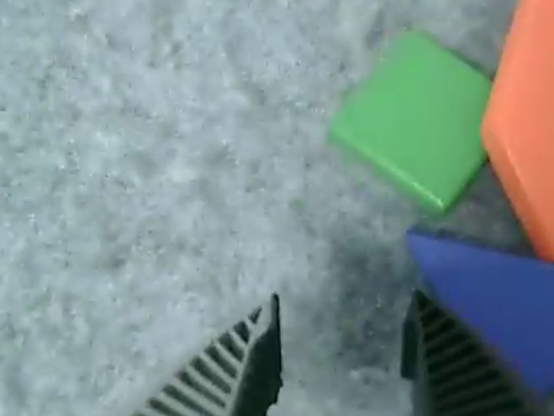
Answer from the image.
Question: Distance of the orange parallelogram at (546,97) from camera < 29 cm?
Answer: Yes

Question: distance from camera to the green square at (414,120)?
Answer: 13.2 cm

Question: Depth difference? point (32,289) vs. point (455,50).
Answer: 2.3 cm

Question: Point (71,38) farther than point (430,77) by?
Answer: 4.5 cm

